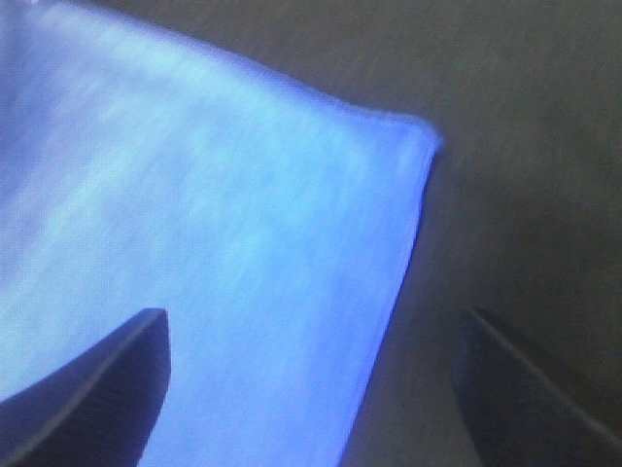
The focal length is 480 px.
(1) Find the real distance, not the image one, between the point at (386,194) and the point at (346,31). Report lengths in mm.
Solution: 101 millimetres
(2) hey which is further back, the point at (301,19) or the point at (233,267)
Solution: the point at (301,19)
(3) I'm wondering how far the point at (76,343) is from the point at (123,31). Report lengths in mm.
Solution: 174 millimetres
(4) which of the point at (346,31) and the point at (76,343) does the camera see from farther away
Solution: the point at (346,31)
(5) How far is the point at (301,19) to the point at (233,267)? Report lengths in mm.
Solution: 150 millimetres
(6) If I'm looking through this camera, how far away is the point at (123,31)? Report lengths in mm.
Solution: 282 millimetres
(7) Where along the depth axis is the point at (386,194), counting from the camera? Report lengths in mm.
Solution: 253 millimetres
